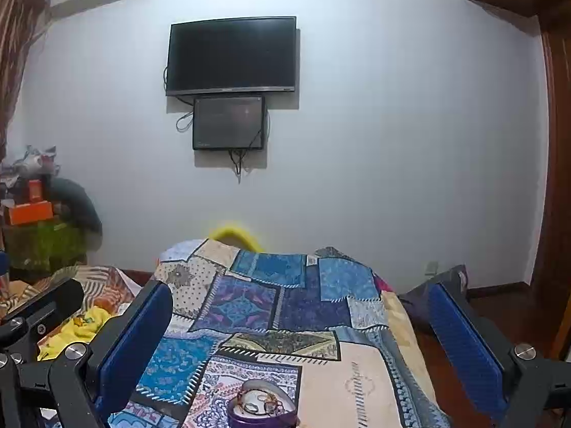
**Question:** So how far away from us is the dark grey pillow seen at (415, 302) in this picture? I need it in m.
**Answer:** ~1.543 meters

